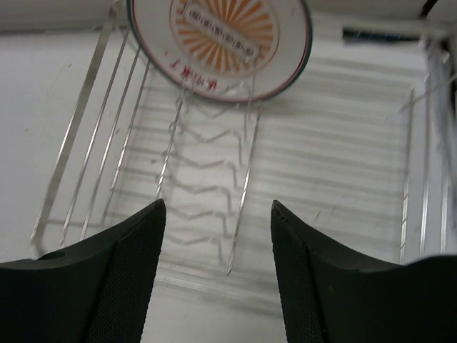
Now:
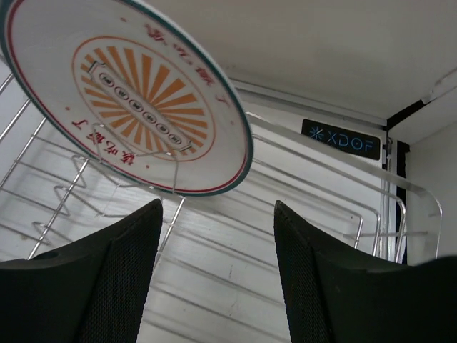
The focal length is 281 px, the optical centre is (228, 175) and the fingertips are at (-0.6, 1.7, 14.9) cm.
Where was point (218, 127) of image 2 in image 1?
[281, 24]
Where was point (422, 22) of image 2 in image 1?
out of view
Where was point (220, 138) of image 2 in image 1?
[283, 35]
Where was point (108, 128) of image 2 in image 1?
[196, 62]
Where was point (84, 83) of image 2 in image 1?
[178, 25]
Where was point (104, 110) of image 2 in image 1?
[193, 45]
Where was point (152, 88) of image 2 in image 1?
[229, 7]
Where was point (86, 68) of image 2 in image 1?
[180, 11]
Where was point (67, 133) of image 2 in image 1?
[168, 75]
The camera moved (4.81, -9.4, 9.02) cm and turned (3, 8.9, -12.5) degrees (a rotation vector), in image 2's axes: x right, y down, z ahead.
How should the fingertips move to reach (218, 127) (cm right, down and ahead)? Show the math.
In image 1: (281, 24)
Lens distortion: small
With the camera's turn undone = (281, 24) rotated by (-3, -8.9, 12.5) degrees = (264, 55)
Parallax in y = 55 - 127 = -72 px
Pixels from centre = 55 - 175 = -120 px
Depth = (focal length * move down - pixels from centre * move ahead) / parallax = (281 * (-9.4) - (-120) * 9.02) / (-72) = (-2641.4 - (-1082.4)) / (-72) = -1559 / (-72) = 21.7 cm
Right of the camera = (x - centre x) * depth / focal length = (218 - 228) * 21.7 / 281 = -0.8 cm
Down from the camera = (y - centre y) * depth / focal length = (127 - 175) * 21.7 / 281 = -3.7 cm
Offset = (right, down, depth) - fingertips = (-0.8, -3.7, 21.7) - (-0.6, 1.7, 14.9) = (-0.2, -5.4, 6.8) cm
Between the fingers? no
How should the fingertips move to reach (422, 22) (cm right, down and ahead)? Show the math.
In image 1: out of view, so can't triangulate
Depth by eye ≈ 24.4 cm
Right of the camera ≈ 17.1 cm
Down from the camera ≈ -13.5 cm
Offset = (right, down, depth) - fingertips = (17.1, -13.5, 24.4) - (-0.6, 1.7, 14.9) = (17.7, -15.2, 9.5) cm
Between the fingers? no
